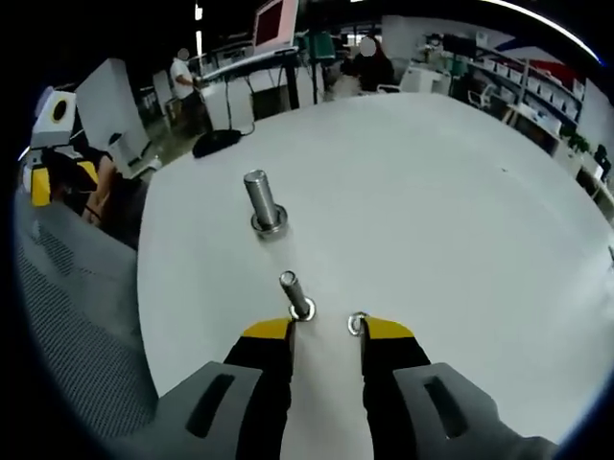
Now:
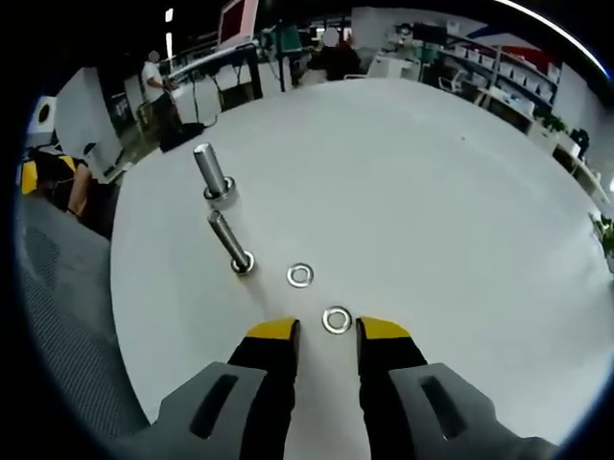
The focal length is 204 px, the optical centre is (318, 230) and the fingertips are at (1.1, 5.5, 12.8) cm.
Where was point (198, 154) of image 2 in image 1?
[249, 183]
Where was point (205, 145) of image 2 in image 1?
[259, 173]
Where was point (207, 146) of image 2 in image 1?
[262, 175]
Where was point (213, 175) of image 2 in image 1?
[265, 206]
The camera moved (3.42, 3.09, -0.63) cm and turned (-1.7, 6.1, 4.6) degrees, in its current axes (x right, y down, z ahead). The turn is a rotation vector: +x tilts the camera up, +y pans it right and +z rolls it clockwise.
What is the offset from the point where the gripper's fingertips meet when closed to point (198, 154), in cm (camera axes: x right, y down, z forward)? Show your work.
In image 1: (249, 183)
Lens distortion: too large to triangulate
Depth by eye ≈ 14.8 cm
Right of the camera ≈ -10.7 cm
Down from the camera ≈ -6.7 cm
From the fingertips = (right, down, depth) − fingertips = (-10.7, -6.7, 14.8) − (1.1, 5.5, 12.8) = (-11.8, -12.2, 2.0) cm
Would the fingertips close on that exact spot? no
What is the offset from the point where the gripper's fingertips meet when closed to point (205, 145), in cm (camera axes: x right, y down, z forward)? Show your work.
In image 1: (259, 173)
Lens distortion: too large to triangulate
Depth by eye ≈ 15.1 cm
Right of the camera ≈ -10.2 cm
Down from the camera ≈ -7.7 cm
From the fingertips = (right, down, depth) − fingertips = (-10.2, -7.7, 15.1) − (1.1, 5.5, 12.8) = (-11.3, -13.2, 2.3) cm
Would the fingertips close on that exact spot? no
